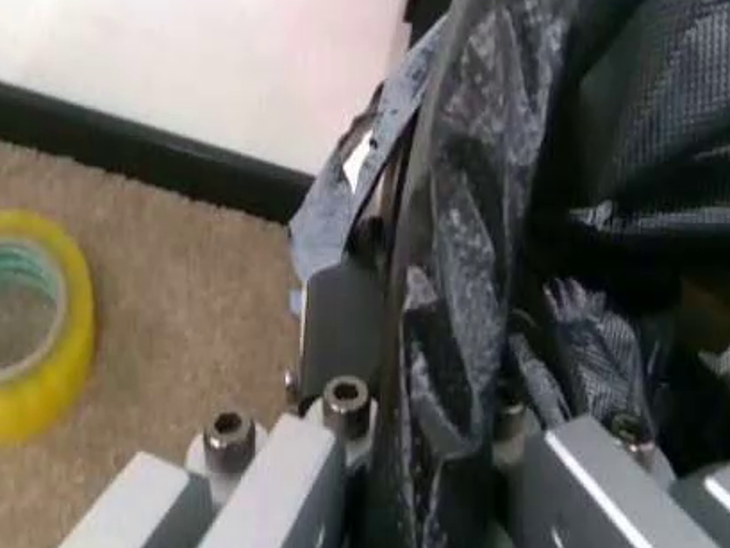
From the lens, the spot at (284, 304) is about 19.8 inches away.
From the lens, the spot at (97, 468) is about 15.7 inches away.
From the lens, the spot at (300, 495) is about 3.0 inches away.
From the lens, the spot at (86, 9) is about 15.6 inches away.
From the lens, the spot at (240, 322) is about 19.0 inches away.
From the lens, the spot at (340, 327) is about 4.6 inches away.
